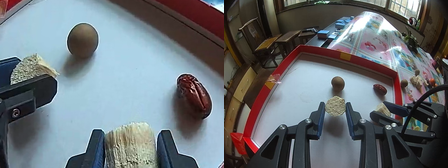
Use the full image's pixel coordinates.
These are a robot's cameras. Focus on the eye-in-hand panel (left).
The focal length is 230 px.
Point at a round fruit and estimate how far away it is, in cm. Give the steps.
Position in the image: (82, 40)
Endpoints: (74, 57), (90, 25)
Span in the image = sqrt((90 - 74)^2 + (57 - 25)^2) = 36 px
True span ≈ 2.7 cm
Depth = focal length * true span / span in the image = 230 * 2.7 / 36 = 17.2 cm
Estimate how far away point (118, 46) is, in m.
0.18
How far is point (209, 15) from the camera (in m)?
0.16
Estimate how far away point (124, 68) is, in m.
0.17
